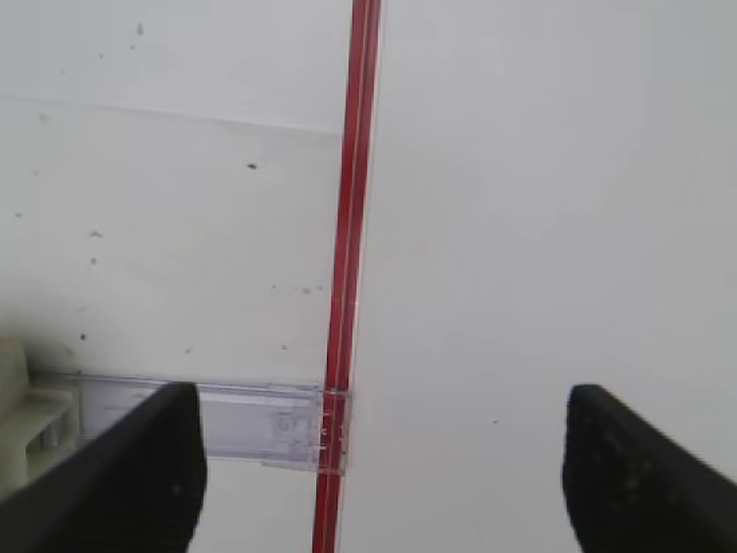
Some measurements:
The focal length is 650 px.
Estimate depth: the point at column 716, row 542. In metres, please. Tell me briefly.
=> Depth: 0.071 meters.
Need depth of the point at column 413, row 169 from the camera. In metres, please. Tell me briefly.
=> 0.260 meters from the camera.
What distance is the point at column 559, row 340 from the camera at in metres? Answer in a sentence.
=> Its depth is about 0.279 meters.
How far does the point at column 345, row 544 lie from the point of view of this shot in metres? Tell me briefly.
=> 0.307 meters or so.
